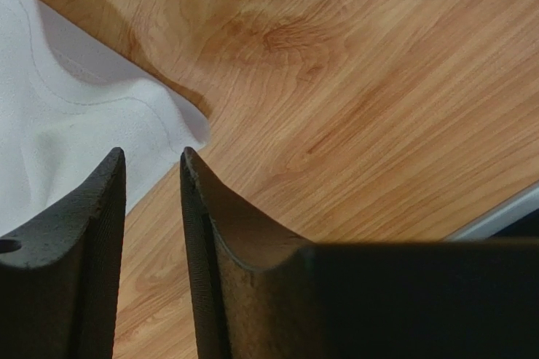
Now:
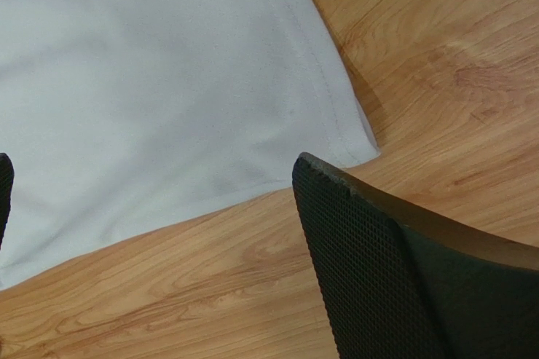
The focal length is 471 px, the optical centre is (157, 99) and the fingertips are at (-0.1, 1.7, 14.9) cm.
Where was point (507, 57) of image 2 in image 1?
[309, 4]
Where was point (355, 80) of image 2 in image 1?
[163, 81]
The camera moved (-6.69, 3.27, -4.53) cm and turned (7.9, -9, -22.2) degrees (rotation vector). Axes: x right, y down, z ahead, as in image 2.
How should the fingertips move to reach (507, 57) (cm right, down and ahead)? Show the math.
Match in image 1: (309, 4)
Lens distortion: small
Without the rotation = (309, 4) rotated by (-7.9, 9, 22.2) degrees = (406, 147)
Disparity in x = 406 − 507 = -101 px
Pixels from centre = 406 − 157 = 249 px
Depth = (focal length × move right − pixels from centre × move ahead) / disparity = (471 × (-6.69) − 249 × (-4.53)) / (-101) = (-3150.99 − (-1127.97)) / (-101) = -2023.02 / (-101) = 20.0 cm
Right of the camera ≈ 15.1 cm
Down from the camera ≈ -1.8 cm
Offset = (right, down, depth) − fingertips = (15.1, -1.8, 20.0) − (-0.1, 1.7, 14.9) = (15.2, -3.5, 5.1) cm
Between the fingers? no
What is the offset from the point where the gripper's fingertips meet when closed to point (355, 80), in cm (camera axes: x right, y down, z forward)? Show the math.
Match in image 1: (163, 81)
Lens distortion: small
Without the rotation = (163, 81) rotated by (-7.9, 9, 22.2) degrees = (230, 163)
Disparity in x = 230 − 355 = -125 px
Pixels from centre = 230 − 157 = 73 px
Depth = (focal length × move right − pixels from centre × move ahead) / disparity = (471 × (-6.69) − 73 × (-4.53)) / (-125) = (-3150.99 − (-330.69)) / (-125) = -2820.3 / (-125) = 22.6 cm
Right of the camera = (x − centre x) × depth / focal length = (355 − 157) × 22.6 / 471 = 9.5 cm
Down from the camera = (y − centre y) × depth / focal length = (80 − 99) × 22.6 / 471 = -0.9 cm
Offset = (right, down, depth) − fingertips = (9.5, -0.9, 22.6) − (-0.1, 1.7, 14.9) = (9.6, -2.6, 7.7) cm
Between the fingers? no
